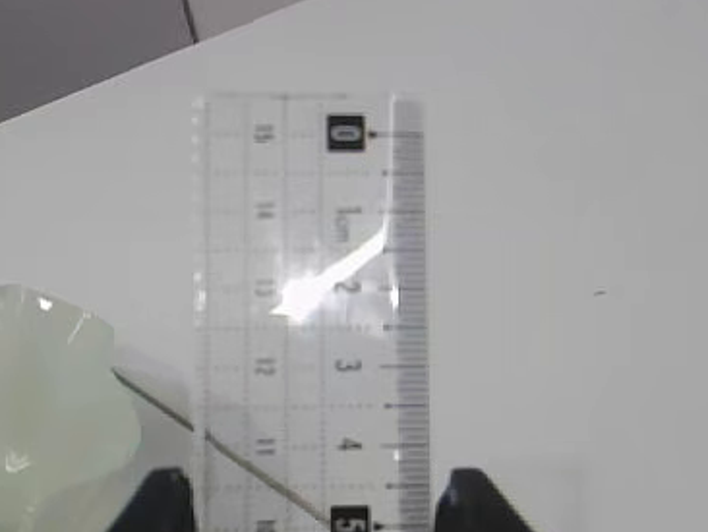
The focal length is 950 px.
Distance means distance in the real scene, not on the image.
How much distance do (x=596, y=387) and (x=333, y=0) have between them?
2.131 ft

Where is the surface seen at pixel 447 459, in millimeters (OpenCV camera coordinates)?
(34, 71, 348)

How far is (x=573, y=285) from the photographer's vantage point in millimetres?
435

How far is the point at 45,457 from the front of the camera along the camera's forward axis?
1.164 ft

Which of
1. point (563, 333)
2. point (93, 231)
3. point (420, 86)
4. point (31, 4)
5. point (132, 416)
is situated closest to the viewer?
point (132, 416)

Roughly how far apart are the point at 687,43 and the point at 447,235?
0.956 feet

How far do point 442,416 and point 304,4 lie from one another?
0.65 meters

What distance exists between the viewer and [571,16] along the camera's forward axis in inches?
30.35

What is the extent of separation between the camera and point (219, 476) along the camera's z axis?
0.401 ft

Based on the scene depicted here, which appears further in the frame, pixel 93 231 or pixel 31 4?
pixel 31 4

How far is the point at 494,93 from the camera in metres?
0.65

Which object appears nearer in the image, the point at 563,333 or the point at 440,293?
the point at 563,333

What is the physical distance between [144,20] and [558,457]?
3.880ft

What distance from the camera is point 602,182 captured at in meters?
0.52

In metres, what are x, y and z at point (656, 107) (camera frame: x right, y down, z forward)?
(0.183, -0.096, 0.590)

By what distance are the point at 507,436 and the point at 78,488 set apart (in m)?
0.16

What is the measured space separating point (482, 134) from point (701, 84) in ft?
0.46

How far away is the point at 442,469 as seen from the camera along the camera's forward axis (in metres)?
0.34

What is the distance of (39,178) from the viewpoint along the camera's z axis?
2.121 ft

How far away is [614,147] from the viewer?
552 millimetres

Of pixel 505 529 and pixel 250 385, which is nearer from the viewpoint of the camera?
pixel 505 529

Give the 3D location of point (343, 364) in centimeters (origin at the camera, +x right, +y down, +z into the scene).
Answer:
(-0.1, 1.3, 12.3)

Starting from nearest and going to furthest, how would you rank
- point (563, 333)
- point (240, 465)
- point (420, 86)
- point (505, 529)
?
point (505, 529), point (240, 465), point (563, 333), point (420, 86)
